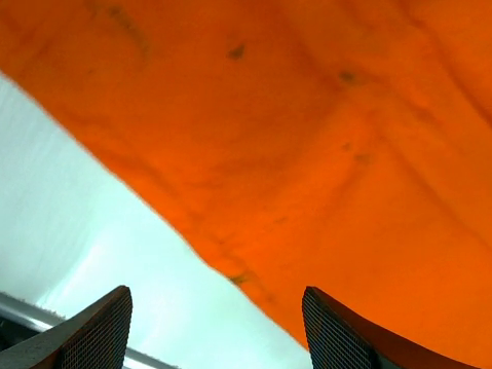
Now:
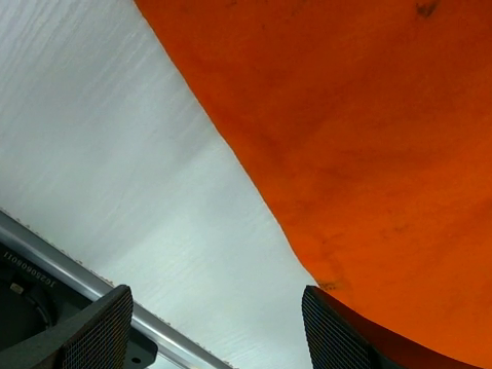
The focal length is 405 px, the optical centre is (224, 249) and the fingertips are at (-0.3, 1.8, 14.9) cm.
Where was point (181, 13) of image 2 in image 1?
[52, 81]
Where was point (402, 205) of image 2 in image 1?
[273, 201]
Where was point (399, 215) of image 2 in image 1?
[274, 210]
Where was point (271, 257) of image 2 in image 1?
[183, 263]
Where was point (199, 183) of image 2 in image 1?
[107, 212]
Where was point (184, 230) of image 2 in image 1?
[106, 253]
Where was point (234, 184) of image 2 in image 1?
[135, 208]
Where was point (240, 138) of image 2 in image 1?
[128, 171]
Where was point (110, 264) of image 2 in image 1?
[49, 296]
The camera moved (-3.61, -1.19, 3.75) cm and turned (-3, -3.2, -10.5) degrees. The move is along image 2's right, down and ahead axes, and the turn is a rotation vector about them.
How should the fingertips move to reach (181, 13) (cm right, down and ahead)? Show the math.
Same point in image 1: (52, 81)
Lens distortion: small
With the camera's turn undone = (52, 81) rotated by (3, 3.2, 10.5) degrees = (109, 32)
Parallax in x = 109 − 181 = -72 px
Pixels from centre = 109 − 224 = -115 px
Depth = (focal length × move right − pixels from centre × move ahead) ÷ parallax = (405 × (-3.61) − (-115) × 3.75) ÷ (-72) = (-1462.05 − (-431.25)) ÷ (-72) = -1030.8 ÷ (-72) = 14.3 cm
Right of the camera = (x − centre x) × depth ÷ focal length = (181 − 224) × 14.3 ÷ 405 = -1.5 cm
Down from the camera = (y − centre y) × depth ÷ focal length = (13 − 249) × 14.3 ÷ 405 = -8.3 cm
From the fingertips = (right, down, depth) − fingertips = (-1.5, -8.3, 14.3) − (-0.3, 1.8, 14.9) = (-1.2, -10.1, -0.6) cm
Between the fingers? no
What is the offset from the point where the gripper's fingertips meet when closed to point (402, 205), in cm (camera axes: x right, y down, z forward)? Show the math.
Same point in image 1: (273, 201)
Lens distortion: small
With the camera's turn undone = (273, 201) rotated by (3, 3.2, 10.5) degrees = (306, 191)
Parallax in x = 306 − 402 = -96 px
Pixels from centre = 306 − 224 = 82 px
Depth = (focal length × move right − pixels from centre × move ahead) ÷ parallax = (405 × (-3.61) − 82 × 3.75) ÷ (-96) = (-1462.05 − 307.5) ÷ (-96) = -1769.55 ÷ (-96) = 18.4 cm
Right of the camera = (x − centre x) × depth ÷ focal length = (402 − 224) × 18.4 ÷ 405 = 8.1 cm
Down from the camera = (y − centre y) × depth ÷ focal length = (205 − 249) × 18.4 ÷ 405 = -2.0 cm
From the fingertips = (right, down, depth) − fingertips = (8.1, -2.0, 18.4) − (-0.3, 1.8, 14.9) = (8.4, -3.8, 3.5) cm
Between the fingers? no
